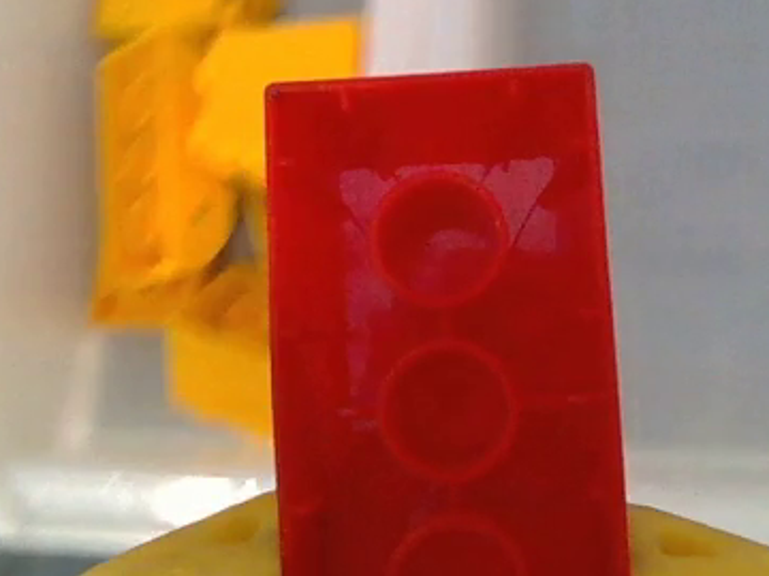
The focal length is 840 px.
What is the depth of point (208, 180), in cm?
20.9
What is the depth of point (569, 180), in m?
0.077
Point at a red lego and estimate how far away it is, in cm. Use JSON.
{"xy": [447, 393], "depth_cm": 7.5}
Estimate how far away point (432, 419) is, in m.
0.074
